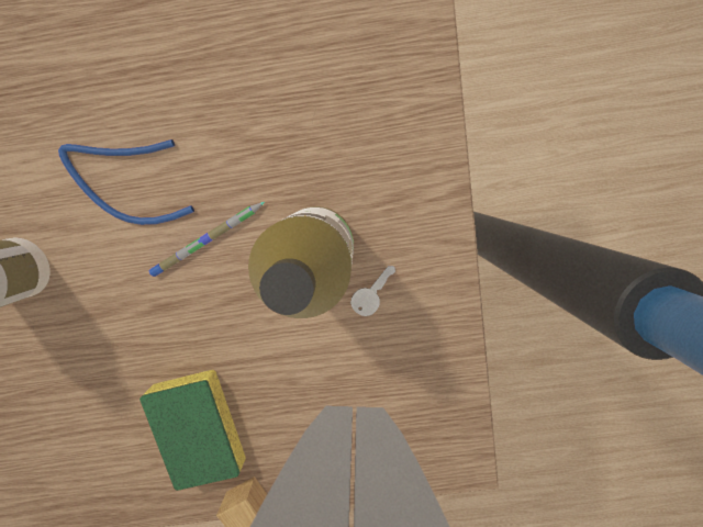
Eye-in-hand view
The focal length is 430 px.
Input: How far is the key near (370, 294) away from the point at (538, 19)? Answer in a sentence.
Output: As the crow flies, the key near (370, 294) to the point at (538, 19) is 117.9 cm.
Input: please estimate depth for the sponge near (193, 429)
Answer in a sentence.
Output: From the viewpoint of this photo, the sponge near (193, 429) is 42.1 cm away.
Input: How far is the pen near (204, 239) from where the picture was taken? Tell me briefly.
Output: The pen near (204, 239) is at a depth of 40.6 cm.
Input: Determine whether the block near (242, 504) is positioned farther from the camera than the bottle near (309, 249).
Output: Yes
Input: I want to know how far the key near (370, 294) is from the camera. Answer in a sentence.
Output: In camera coordinates, the key near (370, 294) has a depth of 41.9 cm.
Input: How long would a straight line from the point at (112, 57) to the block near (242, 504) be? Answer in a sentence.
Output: The direct distance between the point at (112, 57) and the block near (242, 504) works out to 43.6 cm.
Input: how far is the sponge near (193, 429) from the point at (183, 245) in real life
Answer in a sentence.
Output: The real-world distance between the point at (183, 245) and the sponge near (193, 429) is approximately 17.9 cm.
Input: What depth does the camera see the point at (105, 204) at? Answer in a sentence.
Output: Seen from the camera, the point at (105, 204) lies at a depth of 40.5 cm.
